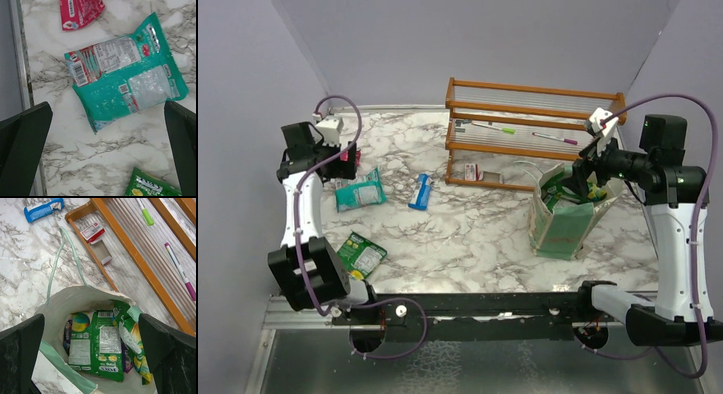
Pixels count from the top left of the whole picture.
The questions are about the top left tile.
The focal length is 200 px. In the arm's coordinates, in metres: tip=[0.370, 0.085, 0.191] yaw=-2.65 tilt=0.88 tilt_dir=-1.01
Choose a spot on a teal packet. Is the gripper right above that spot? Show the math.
Teal packet: at (125, 76)
Going straight down, the gripper lands at: (117, 94)
Gap right in the image ≈ 0.011 m
Gap up in the image ≈ 0.026 m
Image right, in the arm's axes = (cos(yaw), sin(yaw)) = (cos(-2.65), sin(-2.65)) = (-0.882, -0.472)
Image up, in the arm's axes = (-sin(yaw), cos(yaw)) = (0.472, -0.882)
Move = gap right · image right + gap up · image up = 0.011 · (-0.882, -0.472) + 0.026 · (0.472, -0.882) = (0.003, -0.028) m
Goal = tip + move = (0.370, 0.085) + (0.003, -0.028) = (0.373, 0.057) m
Distance to move = √(0.003² + (-0.028)²) = 0.028 m
Lined up (within 0.02 m)? 0.028 ≥ 0.02, so no
